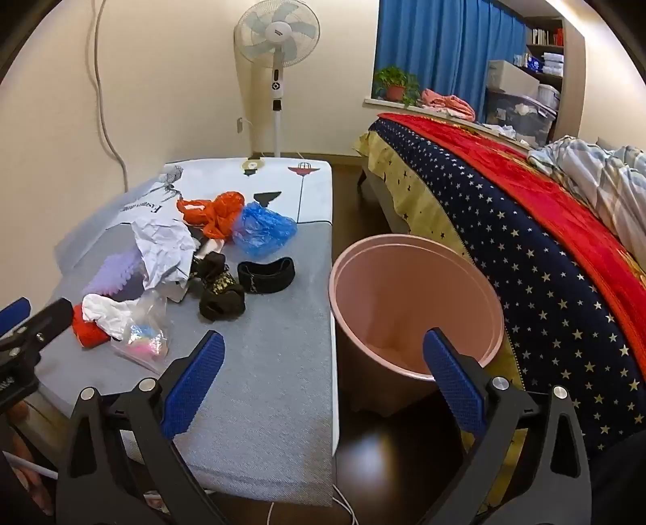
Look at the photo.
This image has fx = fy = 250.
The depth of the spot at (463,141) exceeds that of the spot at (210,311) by thirty centimetres.
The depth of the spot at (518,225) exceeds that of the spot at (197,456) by twelve centimetres.
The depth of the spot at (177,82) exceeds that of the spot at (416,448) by thirteen centimetres.
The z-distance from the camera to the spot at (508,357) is twenty-four centimetres.
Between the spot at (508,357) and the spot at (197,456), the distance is thirty-six centimetres.
